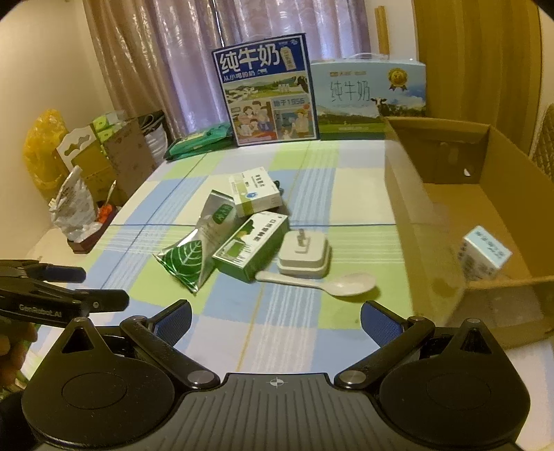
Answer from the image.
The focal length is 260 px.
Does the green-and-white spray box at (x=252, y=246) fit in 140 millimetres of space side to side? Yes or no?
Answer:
Yes
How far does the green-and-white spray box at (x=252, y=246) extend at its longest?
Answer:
118 millimetres
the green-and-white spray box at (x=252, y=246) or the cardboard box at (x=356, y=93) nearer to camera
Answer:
The green-and-white spray box
